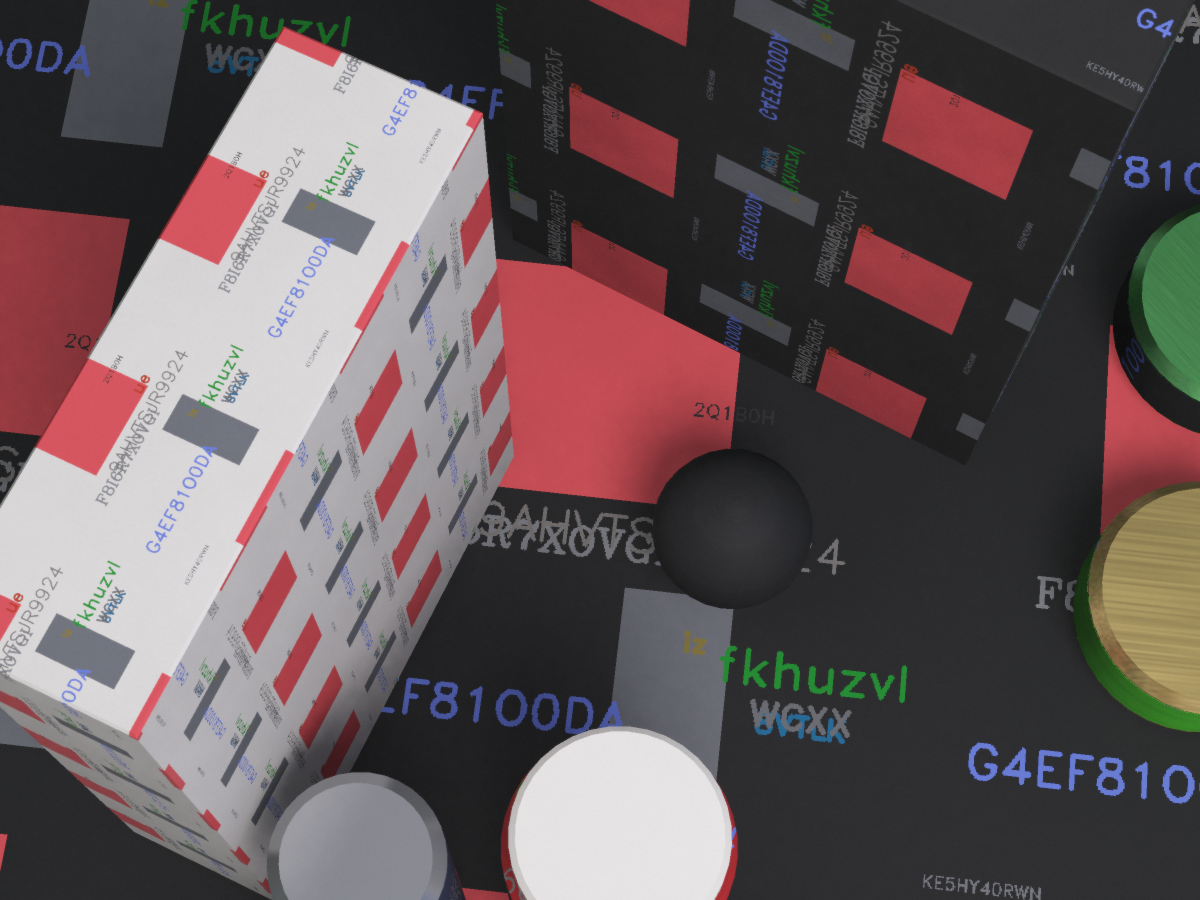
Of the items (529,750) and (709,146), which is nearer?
(709,146)

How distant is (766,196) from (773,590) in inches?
5.73

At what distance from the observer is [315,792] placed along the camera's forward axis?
68.6 centimetres

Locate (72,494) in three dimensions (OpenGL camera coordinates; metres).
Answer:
(-0.129, -0.011, -0.566)

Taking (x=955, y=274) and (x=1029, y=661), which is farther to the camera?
(x=1029, y=661)

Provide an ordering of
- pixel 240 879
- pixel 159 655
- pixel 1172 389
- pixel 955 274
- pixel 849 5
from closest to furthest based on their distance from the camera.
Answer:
pixel 159 655
pixel 849 5
pixel 955 274
pixel 240 879
pixel 1172 389

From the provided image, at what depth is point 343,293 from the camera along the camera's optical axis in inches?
22.99

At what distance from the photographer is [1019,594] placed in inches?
33.26

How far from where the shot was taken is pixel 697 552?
79.9cm

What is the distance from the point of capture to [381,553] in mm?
715

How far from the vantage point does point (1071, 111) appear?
609 millimetres

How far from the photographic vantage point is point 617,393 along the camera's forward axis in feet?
2.85

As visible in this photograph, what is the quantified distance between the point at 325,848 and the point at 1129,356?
0.36 metres

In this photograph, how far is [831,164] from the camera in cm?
70.3

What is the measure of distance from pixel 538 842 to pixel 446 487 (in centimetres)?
14.4

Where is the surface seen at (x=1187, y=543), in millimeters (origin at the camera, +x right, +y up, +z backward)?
(206, -33, -815)

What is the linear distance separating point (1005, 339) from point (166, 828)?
0.31 m
